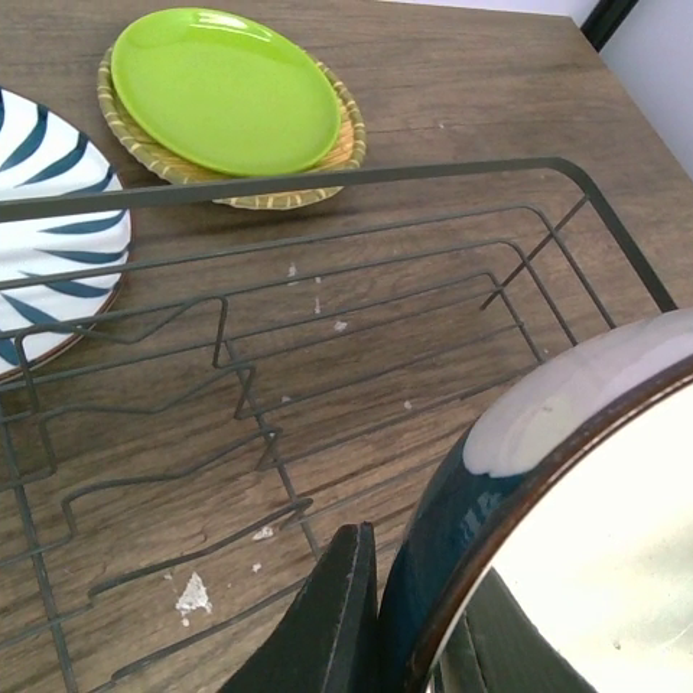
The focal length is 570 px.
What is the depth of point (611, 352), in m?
0.080
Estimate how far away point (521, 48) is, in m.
0.618
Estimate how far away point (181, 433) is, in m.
0.295
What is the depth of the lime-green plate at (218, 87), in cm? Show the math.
Physical span ≈ 15.0 cm
Opposite edges: (112, 55), (338, 131)
Span in the image = √((338 − 112)² + (131 − 55)²) = 238 px
Depth = focal length × physical span ÷ span in the image = 570 × 15.0 ÷ 238 = 35.9 cm
